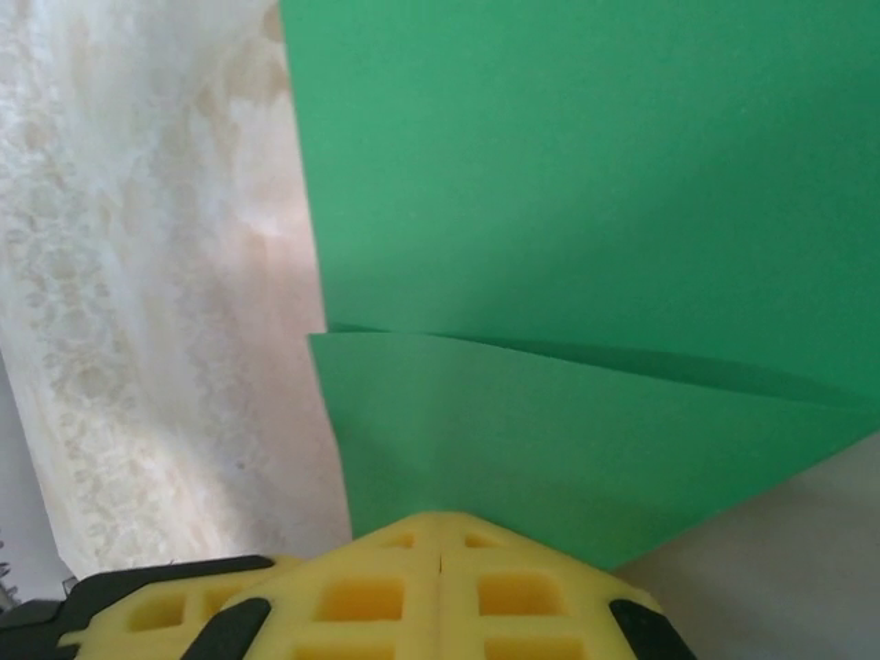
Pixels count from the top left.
<question>Is the green paper seen at 597,461 to the gripper's left or to its right? Use a full sentence.</question>
<answer>Aligning the TCP with the green paper seen at 597,461 requires a shift to the right.</answer>
